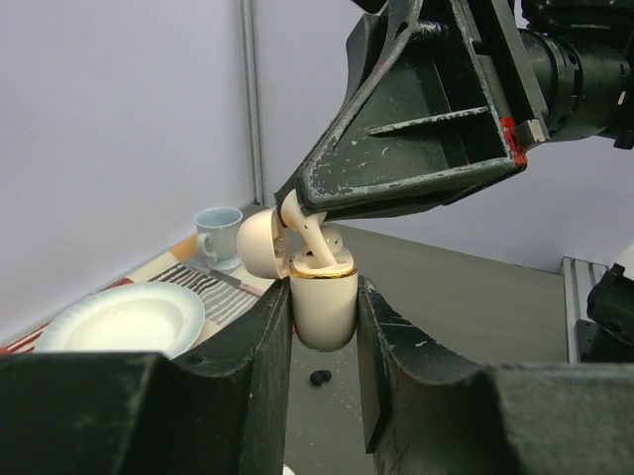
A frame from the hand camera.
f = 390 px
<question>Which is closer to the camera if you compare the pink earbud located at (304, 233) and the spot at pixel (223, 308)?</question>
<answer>It's the pink earbud located at (304, 233).</answer>
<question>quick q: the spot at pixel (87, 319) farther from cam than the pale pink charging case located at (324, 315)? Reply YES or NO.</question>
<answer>YES</answer>
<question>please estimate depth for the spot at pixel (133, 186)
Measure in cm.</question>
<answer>Maybe 70.9 centimetres.</answer>
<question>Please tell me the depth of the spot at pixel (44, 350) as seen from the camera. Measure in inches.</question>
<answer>Around 18.7 inches.</answer>
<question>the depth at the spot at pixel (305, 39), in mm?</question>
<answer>About 816 millimetres.</answer>
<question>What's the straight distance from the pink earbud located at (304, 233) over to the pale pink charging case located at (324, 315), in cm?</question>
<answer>About 2.7 centimetres, straight-line.</answer>
